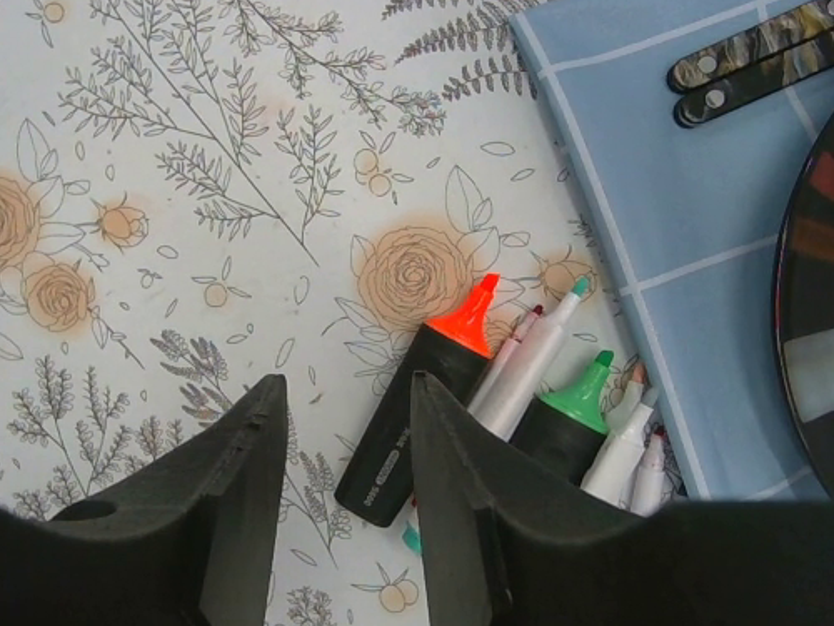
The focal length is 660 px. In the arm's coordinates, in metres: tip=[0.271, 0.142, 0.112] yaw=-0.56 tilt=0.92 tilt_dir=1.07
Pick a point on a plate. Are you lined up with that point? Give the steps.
Plate: pixel (829, 294)
Where the gripper would land if it went straight down: (372, 368)
Error right in the image ≈ 0.152 m
Error up in the image ≈ 0.025 m
Image right, in the arm's axes = (cos(yaw), sin(yaw)) = (cos(-0.56), sin(-0.56)) = (0.847, -0.531)
Image up, in the arm's axes = (-sin(yaw), cos(yaw)) = (0.531, 0.847)
Move = error right × image right + error up × image up = 0.152 × (0.847, -0.531) + 0.025 × (0.531, 0.847) = (0.142, -0.060) m
New position = tip + move = (0.271, 0.142) + (0.142, -0.060) = (0.413, 0.082) m
Length of the move = √(0.142² + (-0.060)²) = 0.154 m
Lined up (within 0.02 m)? 0.154 ≥ 0.02, so no
